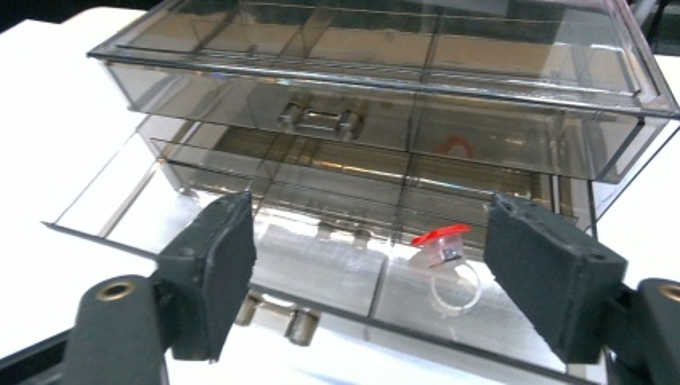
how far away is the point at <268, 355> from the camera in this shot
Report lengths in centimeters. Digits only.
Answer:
16.9
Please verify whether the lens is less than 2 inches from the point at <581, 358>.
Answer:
no
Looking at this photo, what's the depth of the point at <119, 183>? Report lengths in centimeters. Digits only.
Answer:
25.3
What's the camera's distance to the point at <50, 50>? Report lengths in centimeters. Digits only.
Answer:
40.2
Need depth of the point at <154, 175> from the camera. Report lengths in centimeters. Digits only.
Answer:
25.5
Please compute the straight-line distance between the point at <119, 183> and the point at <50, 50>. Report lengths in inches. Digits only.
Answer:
11.0
